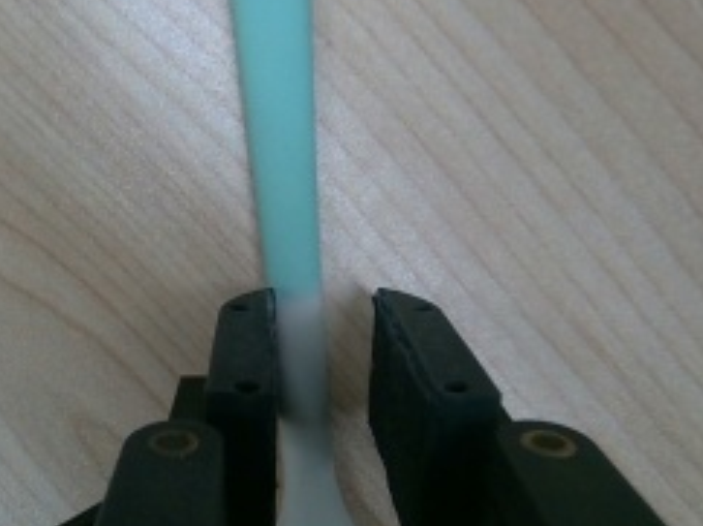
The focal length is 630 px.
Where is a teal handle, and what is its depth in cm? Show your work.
Location: (289, 199)
Edge pixels: (245, 125), (312, 123)
Span in the image = sqrt((312 - 245)**2 + (125 - 123)**2) = 67 px
Real span ~ 1.1 cm
Depth = focal length * real span / span in the image = 630 * 1.1 / 67 = 10.3 cm
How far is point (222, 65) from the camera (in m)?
0.109
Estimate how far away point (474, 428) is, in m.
0.072
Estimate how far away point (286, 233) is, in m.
0.104
